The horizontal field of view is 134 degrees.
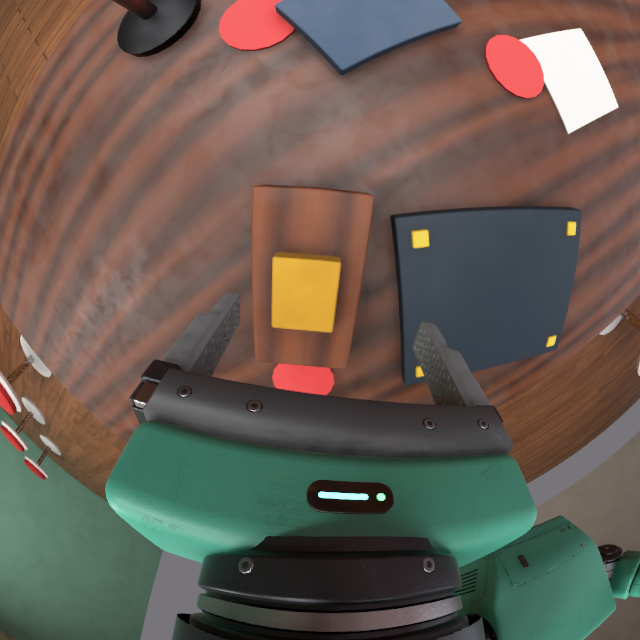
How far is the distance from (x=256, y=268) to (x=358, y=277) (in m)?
0.082

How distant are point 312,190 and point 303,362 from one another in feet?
0.503

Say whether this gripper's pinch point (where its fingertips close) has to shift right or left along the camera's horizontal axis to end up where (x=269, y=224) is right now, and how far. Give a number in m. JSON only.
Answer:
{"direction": "left", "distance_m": 0.045}

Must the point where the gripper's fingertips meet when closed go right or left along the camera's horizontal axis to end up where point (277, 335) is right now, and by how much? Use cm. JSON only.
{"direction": "left", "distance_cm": 4.5}

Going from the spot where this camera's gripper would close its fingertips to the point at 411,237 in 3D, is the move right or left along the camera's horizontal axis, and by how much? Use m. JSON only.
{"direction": "right", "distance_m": 0.068}

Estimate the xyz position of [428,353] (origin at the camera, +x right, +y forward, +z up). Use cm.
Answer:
(6.1, 14.4, -1.9)

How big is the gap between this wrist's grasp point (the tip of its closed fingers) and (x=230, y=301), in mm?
60

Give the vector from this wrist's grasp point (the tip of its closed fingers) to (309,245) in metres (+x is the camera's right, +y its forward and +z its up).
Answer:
(-0.015, 0.037, 0.057)

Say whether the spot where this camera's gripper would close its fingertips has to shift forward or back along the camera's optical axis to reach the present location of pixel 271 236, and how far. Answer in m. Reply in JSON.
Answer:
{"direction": "forward", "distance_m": 0.034}

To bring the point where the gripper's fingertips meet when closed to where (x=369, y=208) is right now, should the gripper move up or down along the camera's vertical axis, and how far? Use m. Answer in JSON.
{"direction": "up", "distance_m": 0.082}

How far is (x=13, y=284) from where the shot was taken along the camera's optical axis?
0.817 feet

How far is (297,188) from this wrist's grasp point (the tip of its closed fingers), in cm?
10.0

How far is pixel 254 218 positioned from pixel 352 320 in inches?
4.57

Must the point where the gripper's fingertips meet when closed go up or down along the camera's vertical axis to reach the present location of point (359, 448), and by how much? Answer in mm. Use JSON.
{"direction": "down", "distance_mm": 31}

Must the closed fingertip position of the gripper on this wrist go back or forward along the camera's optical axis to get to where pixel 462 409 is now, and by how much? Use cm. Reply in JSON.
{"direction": "back", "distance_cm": 8.6}

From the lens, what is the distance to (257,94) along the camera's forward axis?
6.53 inches

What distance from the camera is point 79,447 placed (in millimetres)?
2080

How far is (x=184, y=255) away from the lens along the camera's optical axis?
23.7 centimetres

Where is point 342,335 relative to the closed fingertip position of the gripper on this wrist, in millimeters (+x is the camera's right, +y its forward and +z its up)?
(13, 76, -13)

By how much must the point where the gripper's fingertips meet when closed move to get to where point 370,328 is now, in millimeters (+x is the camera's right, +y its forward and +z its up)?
(44, 107, -8)
